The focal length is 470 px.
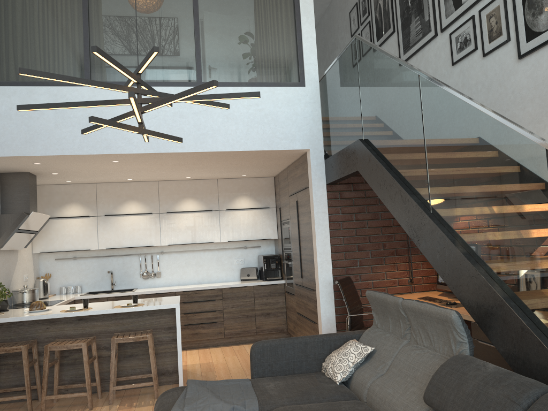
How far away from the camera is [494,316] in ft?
8.05

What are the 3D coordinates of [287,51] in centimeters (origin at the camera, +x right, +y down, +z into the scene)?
(15, -172, 530)

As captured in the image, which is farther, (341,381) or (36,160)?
(36,160)

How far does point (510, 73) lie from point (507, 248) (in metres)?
2.22

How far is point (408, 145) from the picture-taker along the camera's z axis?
11.1 feet

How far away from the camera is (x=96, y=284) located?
693 centimetres

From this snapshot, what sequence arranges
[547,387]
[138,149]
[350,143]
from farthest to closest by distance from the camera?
[138,149]
[350,143]
[547,387]

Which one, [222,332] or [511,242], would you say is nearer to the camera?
[511,242]

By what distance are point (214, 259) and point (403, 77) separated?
4.63 meters

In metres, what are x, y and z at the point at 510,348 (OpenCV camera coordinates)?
(1.17, 0.70, 2.34)

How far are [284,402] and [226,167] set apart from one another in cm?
358

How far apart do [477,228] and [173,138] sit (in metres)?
1.74

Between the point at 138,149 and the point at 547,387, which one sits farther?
the point at 138,149

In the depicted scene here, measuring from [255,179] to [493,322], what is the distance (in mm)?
5026

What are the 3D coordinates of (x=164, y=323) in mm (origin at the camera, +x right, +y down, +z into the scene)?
(-1147, 1237, 4976)

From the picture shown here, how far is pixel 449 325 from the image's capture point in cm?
263

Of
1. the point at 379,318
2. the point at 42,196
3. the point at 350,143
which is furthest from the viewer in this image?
the point at 42,196

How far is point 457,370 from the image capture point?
2.35 meters

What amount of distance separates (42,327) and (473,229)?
13.7ft

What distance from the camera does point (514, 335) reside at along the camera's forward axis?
231cm

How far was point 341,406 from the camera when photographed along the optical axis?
2.84m

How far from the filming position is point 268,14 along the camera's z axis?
5299 mm

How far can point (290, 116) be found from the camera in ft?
17.0
